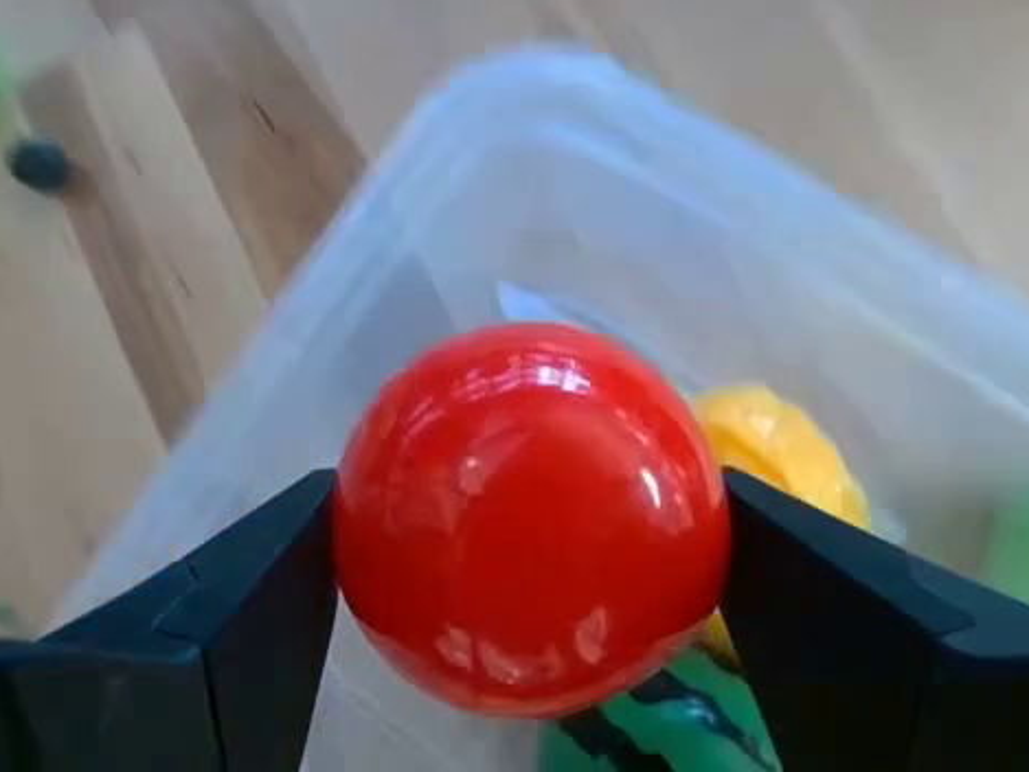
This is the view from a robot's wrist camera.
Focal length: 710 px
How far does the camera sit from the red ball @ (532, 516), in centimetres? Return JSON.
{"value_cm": 8.4}

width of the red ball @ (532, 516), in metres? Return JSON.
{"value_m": 0.051}

